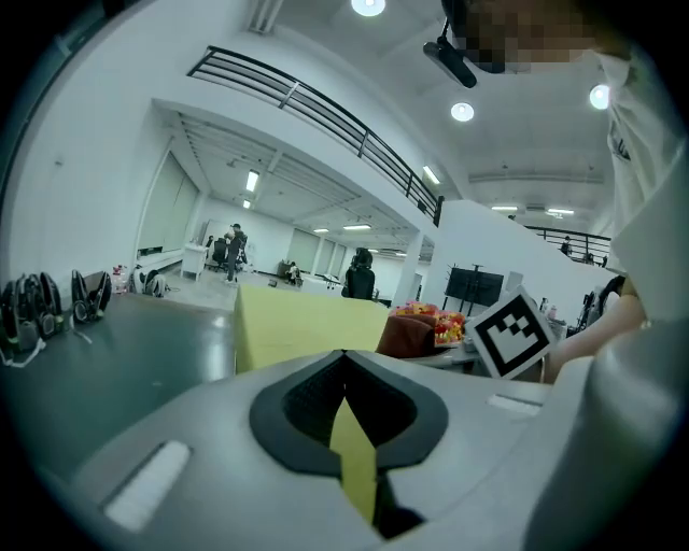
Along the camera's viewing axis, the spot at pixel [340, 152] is 2.09m out.
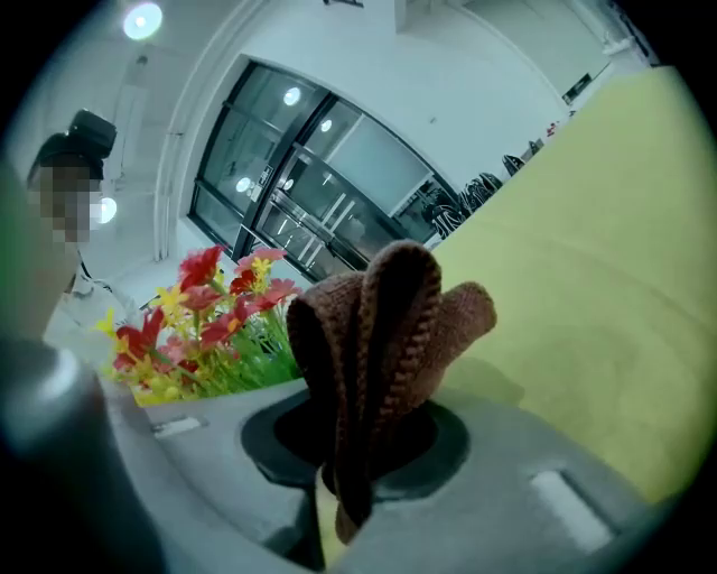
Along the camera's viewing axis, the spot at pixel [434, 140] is 1.47m out.
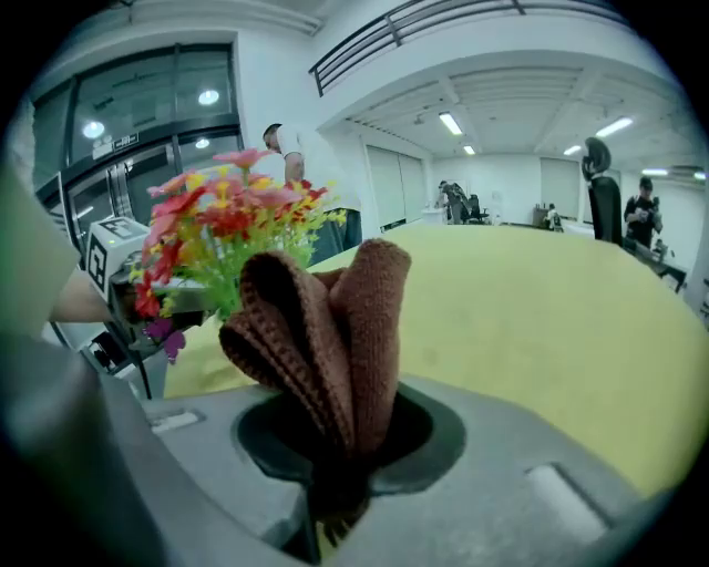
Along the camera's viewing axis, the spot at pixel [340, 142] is 2.48m out.
